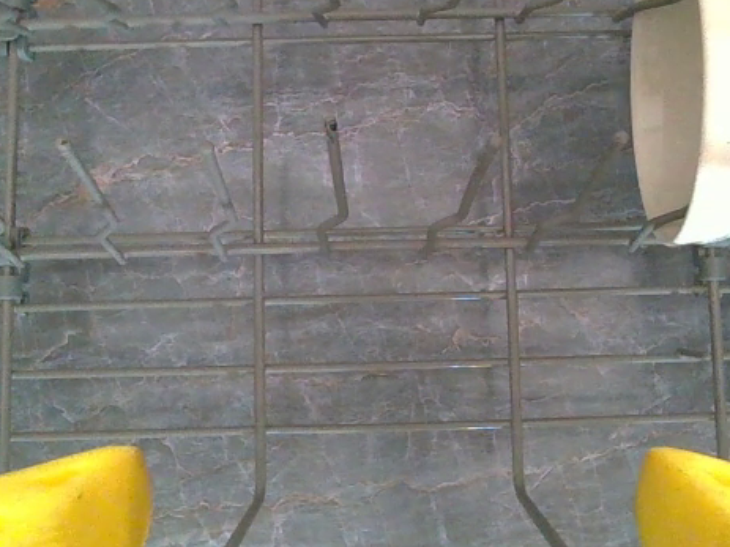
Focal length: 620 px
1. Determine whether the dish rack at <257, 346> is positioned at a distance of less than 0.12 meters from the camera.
No.
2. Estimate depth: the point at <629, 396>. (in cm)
29.3 centimeters.
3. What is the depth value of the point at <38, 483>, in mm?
81 millimeters.
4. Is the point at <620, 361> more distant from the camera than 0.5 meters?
No.
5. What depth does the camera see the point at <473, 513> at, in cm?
29.3 centimeters.
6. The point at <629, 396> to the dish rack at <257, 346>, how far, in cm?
17.8 centimeters.
